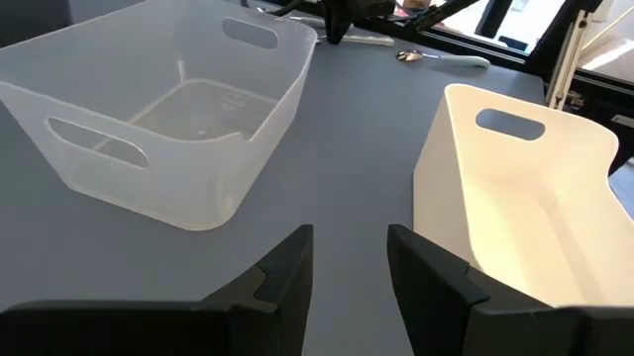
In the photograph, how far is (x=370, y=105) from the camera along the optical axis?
36.6 centimetres

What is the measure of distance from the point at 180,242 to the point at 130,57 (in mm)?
158

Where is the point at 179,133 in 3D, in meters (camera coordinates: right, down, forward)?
(-0.119, -0.041, 0.272)

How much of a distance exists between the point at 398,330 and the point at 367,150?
0.165 meters

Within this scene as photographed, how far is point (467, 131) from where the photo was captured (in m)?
0.271

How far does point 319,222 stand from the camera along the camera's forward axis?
9.11 inches

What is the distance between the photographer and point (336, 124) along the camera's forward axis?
32.5 cm

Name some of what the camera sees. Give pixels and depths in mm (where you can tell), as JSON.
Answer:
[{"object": "clear tray", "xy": [168, 109]}, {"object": "white tray", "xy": [525, 198], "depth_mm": 290}]

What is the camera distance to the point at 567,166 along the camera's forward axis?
0.264 metres

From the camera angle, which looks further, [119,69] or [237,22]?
[237,22]

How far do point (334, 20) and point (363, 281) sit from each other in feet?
1.247

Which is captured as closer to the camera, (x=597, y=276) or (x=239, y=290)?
(x=239, y=290)

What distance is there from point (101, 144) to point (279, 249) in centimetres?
22.8

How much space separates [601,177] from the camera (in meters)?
0.238

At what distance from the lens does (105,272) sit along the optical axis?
17.8cm

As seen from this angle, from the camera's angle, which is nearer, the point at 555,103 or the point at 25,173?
the point at 25,173

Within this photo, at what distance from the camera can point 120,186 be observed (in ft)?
0.625

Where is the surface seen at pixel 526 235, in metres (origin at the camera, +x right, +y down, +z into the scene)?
(0.167, 0.044, 0.257)
